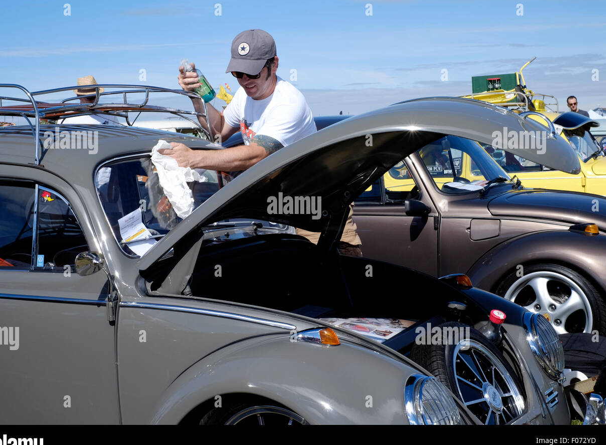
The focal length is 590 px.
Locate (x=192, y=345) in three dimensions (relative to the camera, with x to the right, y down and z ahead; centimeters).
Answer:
(-46, 51, 245)

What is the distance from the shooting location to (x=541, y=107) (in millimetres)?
10921

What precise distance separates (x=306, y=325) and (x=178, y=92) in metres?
2.06

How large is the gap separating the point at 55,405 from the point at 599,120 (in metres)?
11.4

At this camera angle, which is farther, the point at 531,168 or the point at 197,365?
the point at 531,168

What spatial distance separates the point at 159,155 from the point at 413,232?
3.06 m

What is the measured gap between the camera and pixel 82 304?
263 cm

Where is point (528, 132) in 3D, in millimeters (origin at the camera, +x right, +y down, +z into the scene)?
(777, -309, 2049)

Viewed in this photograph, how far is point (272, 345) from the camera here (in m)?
2.32

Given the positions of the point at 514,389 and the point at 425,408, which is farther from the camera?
the point at 514,389

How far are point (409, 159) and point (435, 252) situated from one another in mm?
933

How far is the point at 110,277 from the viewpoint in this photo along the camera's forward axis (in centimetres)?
261

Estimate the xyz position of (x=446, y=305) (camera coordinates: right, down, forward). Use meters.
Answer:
(0.78, 0.45, 3.22)

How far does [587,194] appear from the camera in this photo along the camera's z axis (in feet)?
19.4

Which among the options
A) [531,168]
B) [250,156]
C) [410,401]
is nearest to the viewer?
[410,401]

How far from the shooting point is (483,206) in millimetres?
5540

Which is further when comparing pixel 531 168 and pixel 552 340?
pixel 531 168

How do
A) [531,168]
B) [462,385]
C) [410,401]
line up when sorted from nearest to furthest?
[410,401] → [462,385] → [531,168]

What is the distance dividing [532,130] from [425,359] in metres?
1.12

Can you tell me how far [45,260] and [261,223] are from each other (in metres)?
1.39

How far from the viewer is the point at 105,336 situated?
2577mm

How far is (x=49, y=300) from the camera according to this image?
2.70 metres
